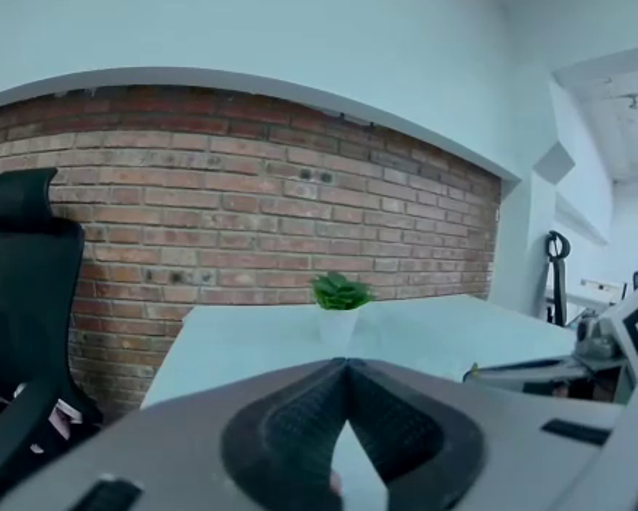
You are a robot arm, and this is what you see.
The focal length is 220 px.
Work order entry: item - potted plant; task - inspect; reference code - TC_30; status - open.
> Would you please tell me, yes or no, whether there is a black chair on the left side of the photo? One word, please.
Yes
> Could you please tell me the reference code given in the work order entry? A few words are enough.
TC_30
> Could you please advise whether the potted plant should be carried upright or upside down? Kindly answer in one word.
Upright
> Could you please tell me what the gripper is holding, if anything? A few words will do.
Nothing that can be seen
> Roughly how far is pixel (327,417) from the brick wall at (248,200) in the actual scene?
65.5 centimeters.
